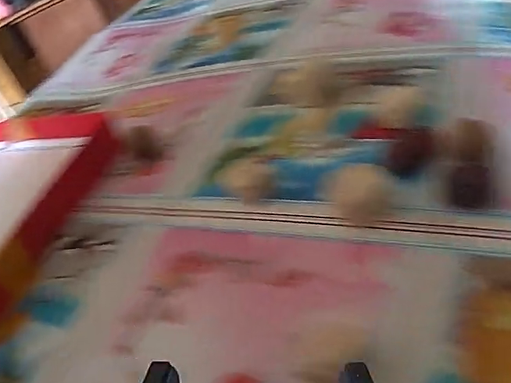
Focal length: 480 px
1. Quick check: is the beige chunk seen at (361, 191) less than 0.6 inches wide?
No.
2. Toward which side of the image, left or right, must the beige chunk move to be horizontally centred?
Left.
